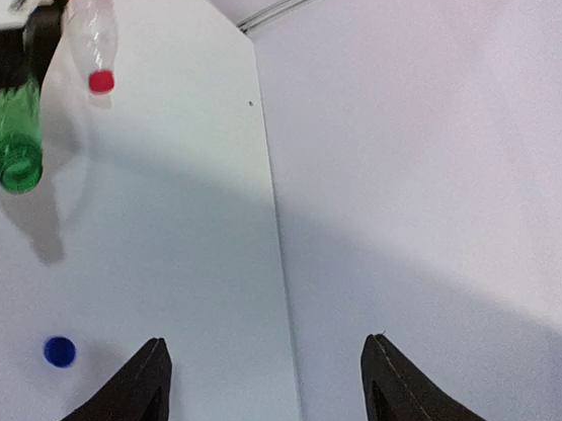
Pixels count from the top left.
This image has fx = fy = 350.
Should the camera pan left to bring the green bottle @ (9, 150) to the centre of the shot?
Yes.

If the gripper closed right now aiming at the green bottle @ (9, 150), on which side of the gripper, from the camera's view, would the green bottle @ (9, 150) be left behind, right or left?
Left.

